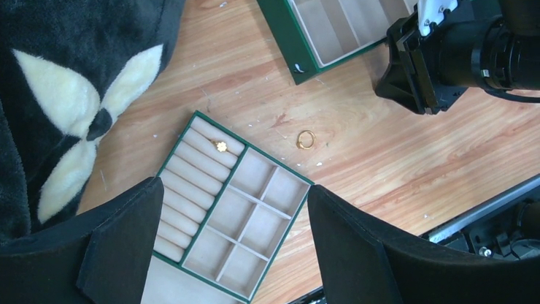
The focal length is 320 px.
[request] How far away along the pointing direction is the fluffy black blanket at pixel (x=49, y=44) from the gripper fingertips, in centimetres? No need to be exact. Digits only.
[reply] 8
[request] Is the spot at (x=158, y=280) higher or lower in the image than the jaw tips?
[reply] lower
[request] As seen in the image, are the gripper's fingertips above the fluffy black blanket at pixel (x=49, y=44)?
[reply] no
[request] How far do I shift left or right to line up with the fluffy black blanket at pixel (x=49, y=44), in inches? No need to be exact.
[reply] 4 left
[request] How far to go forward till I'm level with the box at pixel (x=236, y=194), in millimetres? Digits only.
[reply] 105
